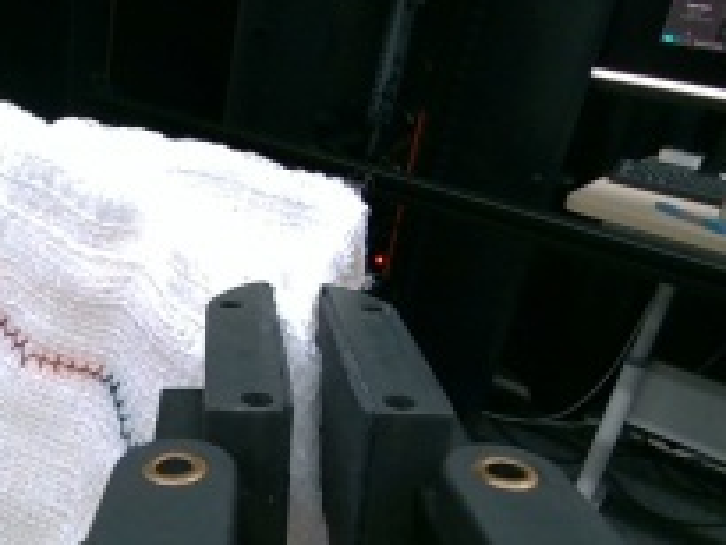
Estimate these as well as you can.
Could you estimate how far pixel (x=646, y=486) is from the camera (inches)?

About 74.0 in.

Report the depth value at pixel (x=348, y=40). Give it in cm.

195.2 cm from the camera.

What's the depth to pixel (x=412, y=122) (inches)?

About 80.3 in.

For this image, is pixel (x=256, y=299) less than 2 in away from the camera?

No.

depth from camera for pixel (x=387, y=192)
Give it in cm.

Looks like 117.5 cm.

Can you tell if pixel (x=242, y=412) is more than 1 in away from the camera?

Yes.

